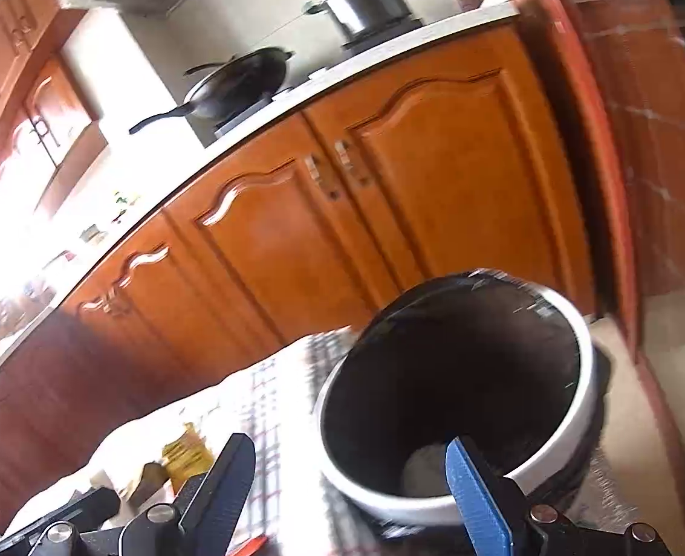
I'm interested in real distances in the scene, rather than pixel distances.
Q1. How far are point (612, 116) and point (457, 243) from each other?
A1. 43.4 centimeters

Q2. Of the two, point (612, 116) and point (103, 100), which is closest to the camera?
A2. point (612, 116)

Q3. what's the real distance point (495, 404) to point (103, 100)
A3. 149.9 centimeters

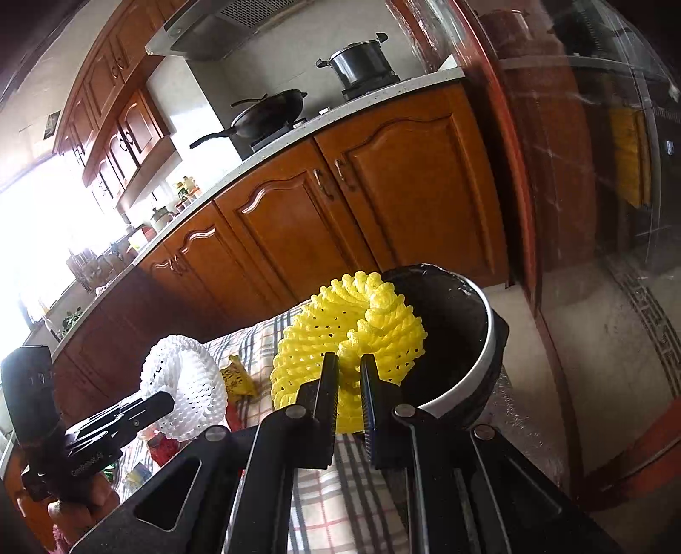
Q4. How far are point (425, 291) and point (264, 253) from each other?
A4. 76.9 centimeters

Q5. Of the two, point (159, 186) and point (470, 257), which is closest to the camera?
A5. point (470, 257)

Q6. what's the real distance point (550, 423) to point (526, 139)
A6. 68.8 centimeters

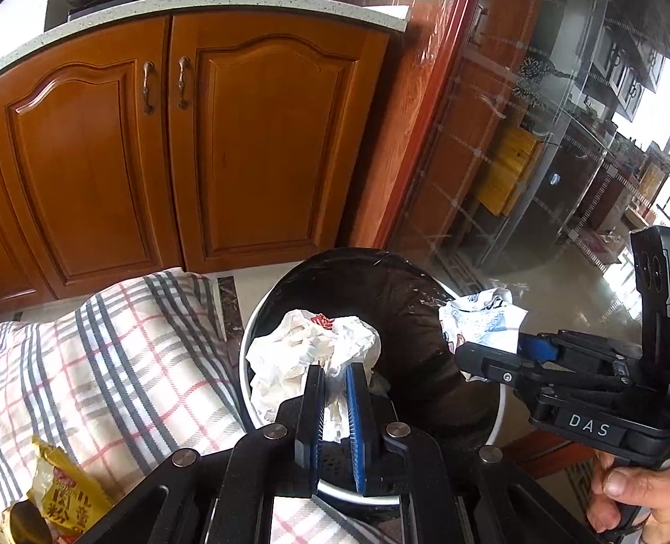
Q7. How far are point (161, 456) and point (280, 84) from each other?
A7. 63.0 centimeters

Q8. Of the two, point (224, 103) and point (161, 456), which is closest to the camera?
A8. point (161, 456)

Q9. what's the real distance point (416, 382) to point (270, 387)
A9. 20.3 centimeters

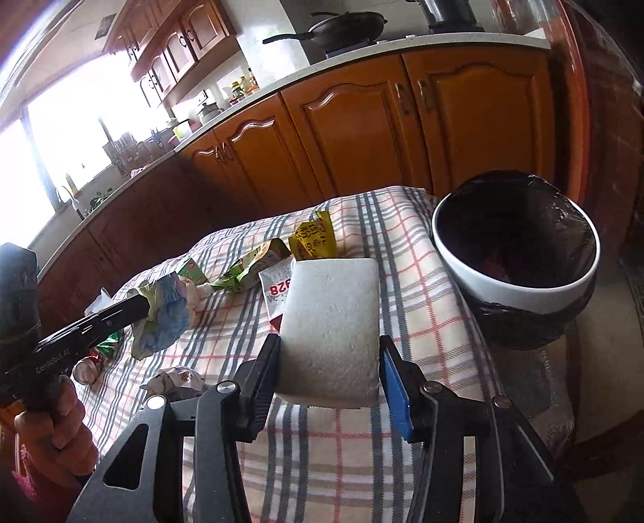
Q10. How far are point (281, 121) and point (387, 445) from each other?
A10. 100.5 centimeters

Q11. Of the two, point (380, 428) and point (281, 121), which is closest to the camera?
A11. point (380, 428)

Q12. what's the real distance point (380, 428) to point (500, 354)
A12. 13.4 centimeters

